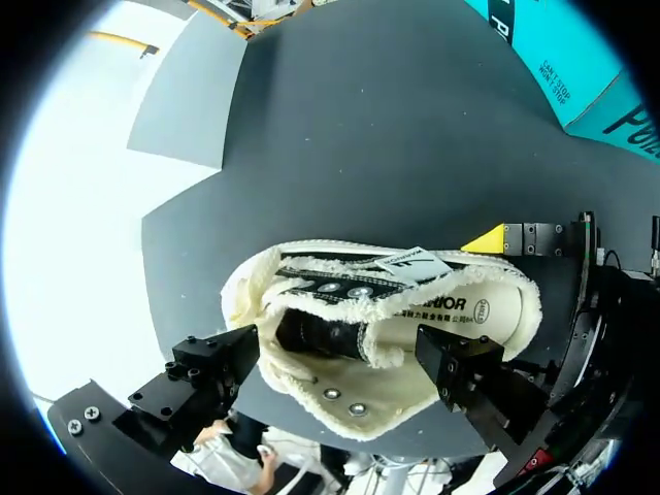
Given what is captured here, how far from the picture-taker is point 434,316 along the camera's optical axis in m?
0.139

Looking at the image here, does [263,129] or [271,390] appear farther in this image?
[271,390]

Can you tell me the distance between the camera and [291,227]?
0.206 m

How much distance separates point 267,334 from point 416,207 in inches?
5.64

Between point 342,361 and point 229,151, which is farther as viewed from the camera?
point 229,151

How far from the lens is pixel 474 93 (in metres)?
0.129

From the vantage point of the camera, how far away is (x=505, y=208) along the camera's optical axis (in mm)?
133

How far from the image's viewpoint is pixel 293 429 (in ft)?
0.760

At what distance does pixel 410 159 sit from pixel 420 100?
0.207ft

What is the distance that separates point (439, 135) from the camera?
0.149 m

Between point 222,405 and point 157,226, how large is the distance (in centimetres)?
44.3

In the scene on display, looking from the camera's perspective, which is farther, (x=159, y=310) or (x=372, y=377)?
(x=159, y=310)

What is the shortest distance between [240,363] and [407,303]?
77 mm

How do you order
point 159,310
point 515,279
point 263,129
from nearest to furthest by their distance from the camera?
point 515,279 < point 263,129 < point 159,310

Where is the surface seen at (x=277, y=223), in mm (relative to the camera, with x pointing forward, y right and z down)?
(212, -58, -30)

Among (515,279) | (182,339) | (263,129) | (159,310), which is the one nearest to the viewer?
(515,279)

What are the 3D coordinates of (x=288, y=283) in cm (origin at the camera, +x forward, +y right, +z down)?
(12.2, -2.7, 1.7)

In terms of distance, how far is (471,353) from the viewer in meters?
0.062

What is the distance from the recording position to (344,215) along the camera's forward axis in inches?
7.30

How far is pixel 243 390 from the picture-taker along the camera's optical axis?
0.261 m

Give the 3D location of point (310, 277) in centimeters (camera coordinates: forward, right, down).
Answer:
(12.4, -1.4, 1.4)

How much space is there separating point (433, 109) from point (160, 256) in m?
0.498

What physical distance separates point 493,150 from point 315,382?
0.220 meters
